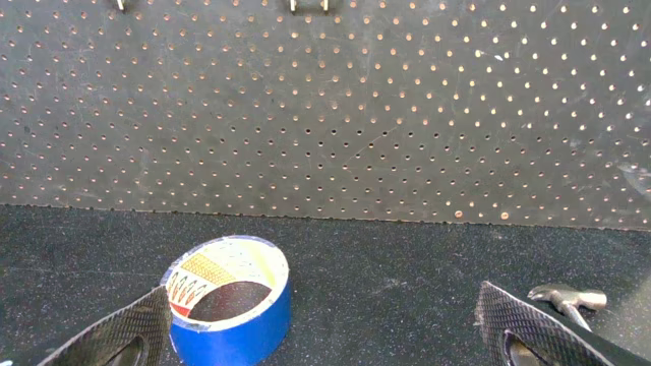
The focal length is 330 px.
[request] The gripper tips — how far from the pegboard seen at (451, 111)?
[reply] 26.8 centimetres
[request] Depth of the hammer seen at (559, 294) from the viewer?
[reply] 27.0 centimetres
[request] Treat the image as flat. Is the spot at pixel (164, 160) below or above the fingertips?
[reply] above
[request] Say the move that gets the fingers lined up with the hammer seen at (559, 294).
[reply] right 19.0 centimetres, then down 13.2 centimetres
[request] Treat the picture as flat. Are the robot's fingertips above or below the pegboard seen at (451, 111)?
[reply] below
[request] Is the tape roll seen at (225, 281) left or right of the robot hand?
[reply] left
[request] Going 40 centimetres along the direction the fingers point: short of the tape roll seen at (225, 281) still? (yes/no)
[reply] no
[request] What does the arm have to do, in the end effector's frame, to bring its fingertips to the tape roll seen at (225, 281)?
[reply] left 8.9 centimetres, then down 13.8 centimetres, then forward 14.3 centimetres
